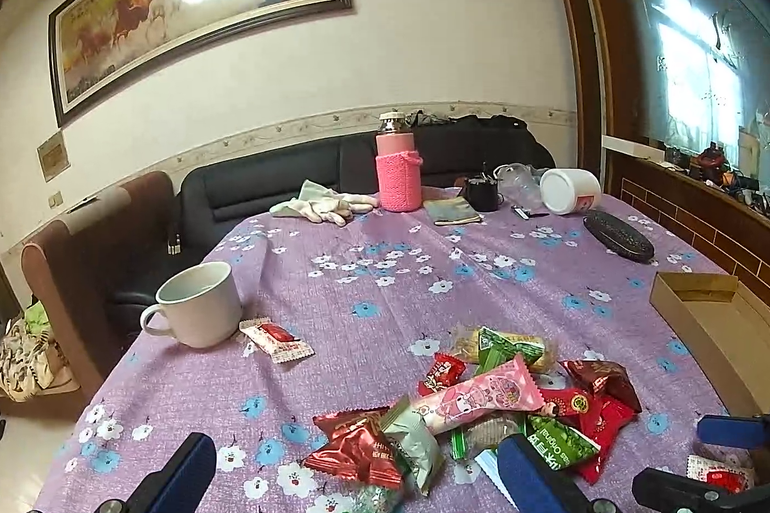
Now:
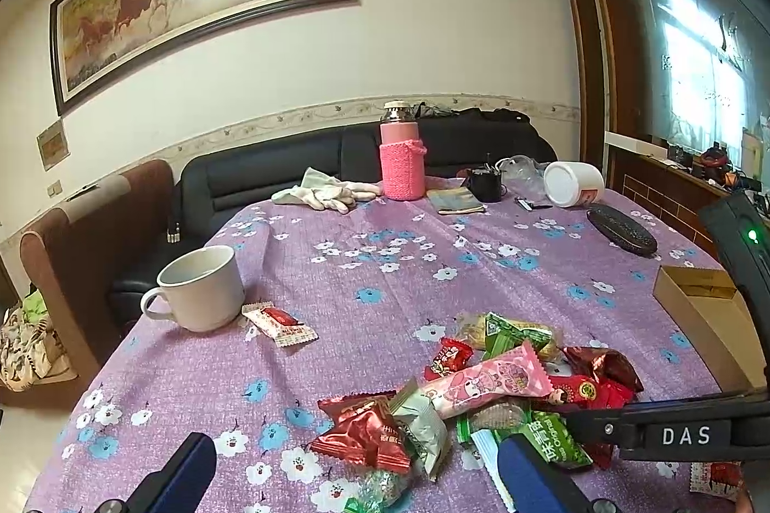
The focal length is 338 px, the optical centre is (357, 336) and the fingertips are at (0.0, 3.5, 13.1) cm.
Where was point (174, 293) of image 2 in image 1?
[173, 310]
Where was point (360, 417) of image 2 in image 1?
[353, 434]
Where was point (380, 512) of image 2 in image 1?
out of view
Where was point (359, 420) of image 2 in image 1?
[351, 436]
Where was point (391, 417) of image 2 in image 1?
[382, 434]
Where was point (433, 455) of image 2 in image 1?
[425, 470]
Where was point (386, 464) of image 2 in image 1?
[378, 480]
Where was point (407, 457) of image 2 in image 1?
[398, 473]
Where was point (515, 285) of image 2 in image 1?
[510, 296]
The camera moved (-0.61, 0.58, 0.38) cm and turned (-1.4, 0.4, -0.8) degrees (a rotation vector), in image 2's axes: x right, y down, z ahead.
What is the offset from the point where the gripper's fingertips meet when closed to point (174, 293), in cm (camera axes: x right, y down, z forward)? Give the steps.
In image 1: (173, 310)
Lens distortion: too large to triangulate
Depth ≈ 28.4 cm
Right of the camera ≈ -17.2 cm
Down from the camera ≈ -4.1 cm
From the fingertips = (right, down, depth) − fingertips = (-17.2, -4.1, 28.4) − (0.0, 3.5, 13.1) = (-17.2, -7.6, 15.3) cm
Between the fingers? no
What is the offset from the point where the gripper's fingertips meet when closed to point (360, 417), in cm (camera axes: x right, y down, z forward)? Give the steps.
In image 1: (353, 434)
Lens distortion: small
Corrected for the turn = (353, 434) rotated by (1.4, -0.4, 0.8) degrees = (349, 425)
Disparity in x = 349 − 360 = -11 px
Pixels from centre = 349 − 357 = -8 px
Depth = (focal length × move right − pixels from centre × move ahead) / disparity = (338 × (-0.61) − (-8) × 0.38) / (-11) = (-206.18 − (-3.04)) / (-11) = -203.14 / (-11) = 18.5 cm
Right of the camera = (x − centre x) × depth / focal length = (360 − 357) × 18.5 / 338 = 0.2 cm
Down from the camera = (y − centre y) × depth / focal length = (417 − 336) × 18.5 / 338 = 4.4 cm
From the fingertips = (right, down, depth) − fingertips = (0.2, 4.4, 18.5) − (0.0, 3.5, 13.1) = (0.2, 0.9, 5.4) cm
Between the fingers? no
